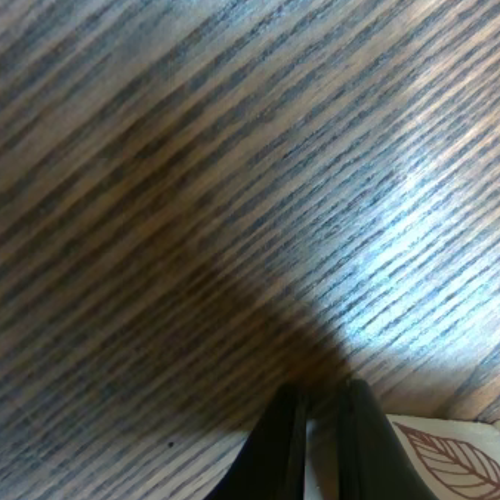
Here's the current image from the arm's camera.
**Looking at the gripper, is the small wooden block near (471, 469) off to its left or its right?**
Relative to the gripper, the small wooden block near (471, 469) is on the right.

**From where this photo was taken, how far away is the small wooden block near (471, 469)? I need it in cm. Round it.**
The distance from the camera to the small wooden block near (471, 469) is 9 cm.

